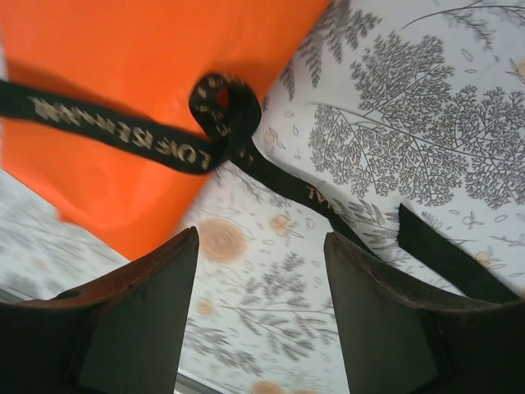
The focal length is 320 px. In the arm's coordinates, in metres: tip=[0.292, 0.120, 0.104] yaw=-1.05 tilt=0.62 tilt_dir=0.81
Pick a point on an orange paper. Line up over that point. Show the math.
Orange paper: at (123, 66)
Going straight down, the gripper lands at: (286, 188)
Offset right in the image ~ -0.099 m
Offset up in the image ~ 0.082 m
Image right, in the arm's axes = (cos(yaw), sin(yaw)) = (cos(-1.05), sin(-1.05)) = (0.498, -0.867)
Image up, in the arm's axes = (-sin(yaw), cos(yaw)) = (0.867, 0.498)
Move = offset right * image right + offset up * image up = -0.099 * (0.498, -0.867) + 0.082 * (0.867, 0.498) = (0.022, 0.127) m
Target = tip + move = (0.292, 0.120) + (0.022, 0.127) = (0.314, 0.247) m
Length of the move = sqrt(0.022**2 + 0.127**2) = 0.129 m
Already lined up (within 0.02 m)? 0.129 >= 0.02, so no
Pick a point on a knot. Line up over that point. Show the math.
Knot: at (217, 107)
Going straight down, the gripper lands at: (286, 188)
Offset right in the image ~ -0.036 m
Offset up in the image ~ 0.058 m
Image right, in the arm's axes = (cos(yaw), sin(yaw)) = (cos(-1.05), sin(-1.05)) = (0.498, -0.867)
Image up, in the arm's axes = (-sin(yaw), cos(yaw)) = (0.867, 0.498)
Move = offset right * image right + offset up * image up = -0.036 * (0.498, -0.867) + 0.058 * (0.867, 0.498) = (0.032, 0.060) m
Target = tip + move = (0.292, 0.120) + (0.032, 0.060) = (0.324, 0.180) m
Length of the move = sqrt(0.032**2 + 0.060**2) = 0.068 m
Already lined up (within 0.02 m)? 0.068 >= 0.02, so no
